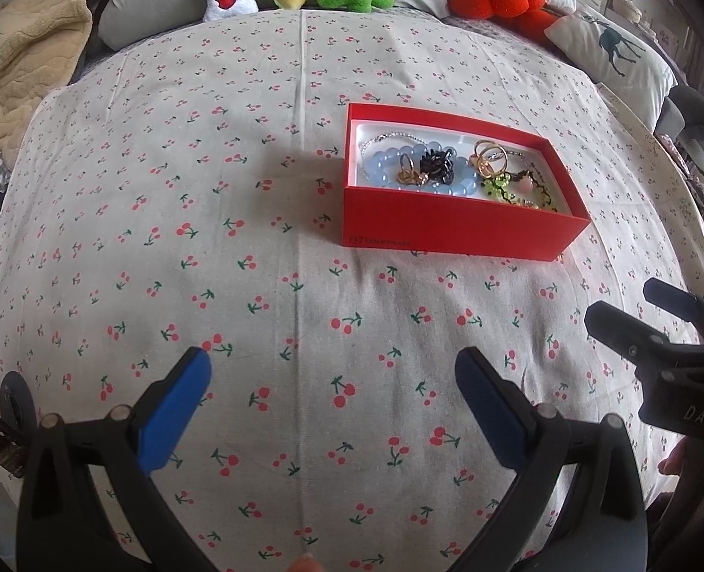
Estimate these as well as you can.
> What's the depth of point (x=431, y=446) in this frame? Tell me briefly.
From where the picture was taken, point (x=431, y=446) is about 14.1 cm away.
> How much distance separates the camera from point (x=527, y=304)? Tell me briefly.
The distance from the camera to point (x=527, y=304) is 18.3 cm.
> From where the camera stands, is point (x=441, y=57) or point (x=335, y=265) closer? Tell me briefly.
Depth-wise, of point (x=441, y=57) and point (x=335, y=265), the nearer is point (x=335, y=265).
